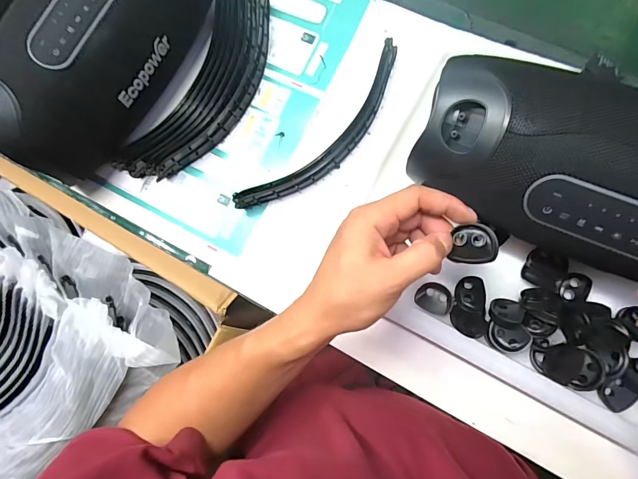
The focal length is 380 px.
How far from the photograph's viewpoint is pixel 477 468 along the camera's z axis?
0.933 ft

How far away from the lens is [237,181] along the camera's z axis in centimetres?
45.2

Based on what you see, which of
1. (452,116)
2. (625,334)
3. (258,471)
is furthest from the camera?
(625,334)

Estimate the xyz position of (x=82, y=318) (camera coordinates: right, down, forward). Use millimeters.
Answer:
(-339, 115, 559)

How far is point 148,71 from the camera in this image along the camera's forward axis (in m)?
0.413

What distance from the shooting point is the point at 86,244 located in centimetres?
54.8

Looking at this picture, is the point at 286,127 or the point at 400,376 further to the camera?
the point at 286,127

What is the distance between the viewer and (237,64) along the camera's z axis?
0.434 meters

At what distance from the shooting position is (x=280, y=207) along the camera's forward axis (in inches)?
17.13

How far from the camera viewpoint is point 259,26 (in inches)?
17.39

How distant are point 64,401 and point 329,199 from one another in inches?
18.54

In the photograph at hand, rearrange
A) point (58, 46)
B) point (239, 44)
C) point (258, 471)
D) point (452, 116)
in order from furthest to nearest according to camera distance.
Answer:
point (239, 44) → point (58, 46) → point (452, 116) → point (258, 471)

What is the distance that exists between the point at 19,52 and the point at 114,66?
84 millimetres

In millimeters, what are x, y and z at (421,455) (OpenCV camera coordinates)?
(79, 166, 277)

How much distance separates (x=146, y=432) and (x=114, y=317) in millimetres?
285

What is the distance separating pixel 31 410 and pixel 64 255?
226 millimetres

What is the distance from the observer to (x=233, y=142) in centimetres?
46.0

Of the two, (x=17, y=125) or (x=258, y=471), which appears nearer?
(x=258, y=471)

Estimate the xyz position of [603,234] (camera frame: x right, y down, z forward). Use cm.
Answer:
(19.9, -0.4, 25.0)

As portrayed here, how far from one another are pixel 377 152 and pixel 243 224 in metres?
0.173

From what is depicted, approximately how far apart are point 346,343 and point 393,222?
175mm

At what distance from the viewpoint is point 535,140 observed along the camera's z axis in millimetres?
251

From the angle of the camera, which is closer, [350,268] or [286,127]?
[350,268]
